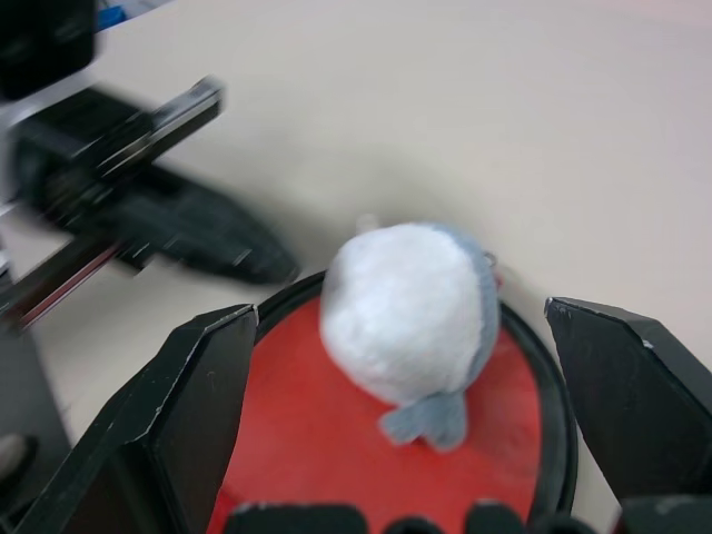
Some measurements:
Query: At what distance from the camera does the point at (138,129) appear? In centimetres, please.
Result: Maybe 15.1 centimetres.
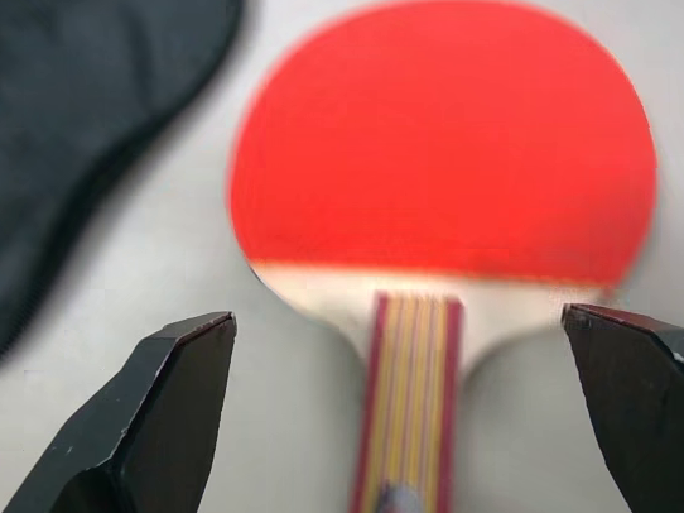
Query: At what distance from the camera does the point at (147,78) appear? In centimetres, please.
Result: Maybe 21.0 centimetres.
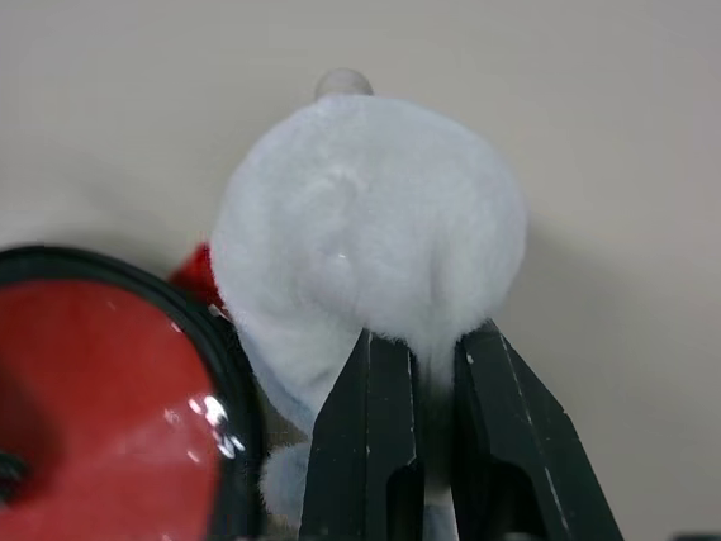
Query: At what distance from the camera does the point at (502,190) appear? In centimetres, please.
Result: Maybe 8.4 centimetres.
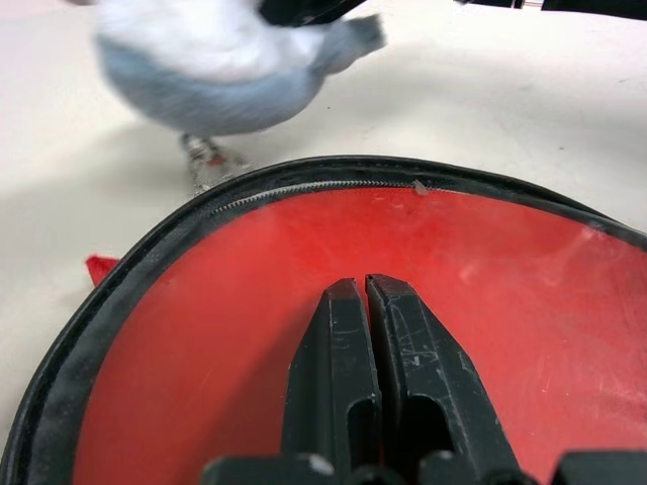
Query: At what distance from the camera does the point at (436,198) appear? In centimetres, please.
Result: Maybe 15.1 centimetres.
